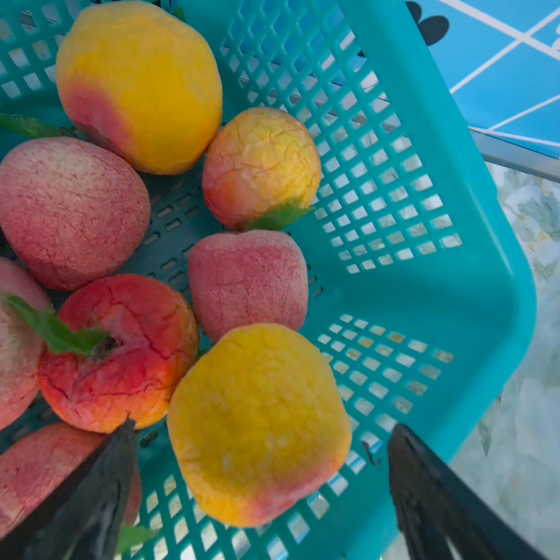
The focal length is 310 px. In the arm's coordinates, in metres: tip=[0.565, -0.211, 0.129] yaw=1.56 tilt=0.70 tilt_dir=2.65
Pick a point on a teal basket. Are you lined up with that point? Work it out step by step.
Teal basket: pixel (421, 313)
Going straight down, the gripper lands at: (248, 431)
Gap right in the picture ≈ 0.115 m
Gap up in the picture ≈ 0.034 m
Picture right, in the arm's axes = (cos(yaw), sin(yaw)) = (cos(1.56), sin(1.56)) = (0.011, 1.000)
Picture up, in the arm's axes = (-sin(yaw), cos(yaw)) = (-1.000, 0.011)
Move = gap right × picture right + gap up × picture up = 0.115 × (0.011, 1.000) + 0.034 × (-1.000, 0.011) = (-0.033, 0.115) m
New position = tip + move = (0.565, -0.211) + (-0.033, 0.115) = (0.532, -0.096) m
Length of the move = √((-0.033)² + 0.115²) = 0.120 m
Lined up (within 0.02 m)? 0.120 ≥ 0.02, so no
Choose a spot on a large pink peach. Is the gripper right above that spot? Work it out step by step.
Large pink peach: pixel (69, 193)
Going straight down, the gripper lands at: (248, 431)
Gap right in the picture ≈ -0.064 m
Gap up in the picture ≈ 0.080 m
Picture right, in the arm's axes = (cos(yaw), sin(yaw)) = (cos(1.56), sin(1.56)) = (0.011, 1.000)
Picture up, in the arm's axes = (-sin(yaw), cos(yaw)) = (-1.000, 0.011)
Move = gap right × picture right + gap up × picture up = -0.064 × (0.011, 1.000) + 0.080 × (-1.000, 0.011) = (-0.081, -0.063) m
New position = tip + move = (0.565, -0.211) + (-0.081, -0.063) = (0.484, -0.274) m
Length of the move = √((-0.081)² + (-0.063)²) = 0.103 m
Lined up (within 0.02 m)? 0.103 ≥ 0.02, so no
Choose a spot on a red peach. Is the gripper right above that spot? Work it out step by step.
Red peach: pixel (247, 269)
Going straight down, the gripper lands at: (248, 431)
Gap right in the picture ≈ 0.011 m
Gap up in the picture ≈ 0.054 m
Picture right, in the arm's axes = (cos(yaw), sin(yaw)) = (cos(1.56), sin(1.56)) = (0.011, 1.000)
Picture up, in the arm's axes = (-sin(yaw), cos(yaw)) = (-1.000, 0.011)
Move = gap right × picture right + gap up × picture up = 0.011 × (0.011, 1.000) + 0.054 × (-1.000, 0.011) = (-0.054, 0.012) m
New position = tip + move = (0.565, -0.211) + (-0.054, 0.012) = (0.511, -0.199) m
Length of the move = √((-0.054)² + 0.012²) = 0.055 m
Lined up (within 0.02 m)? 0.055 ≥ 0.02, so no
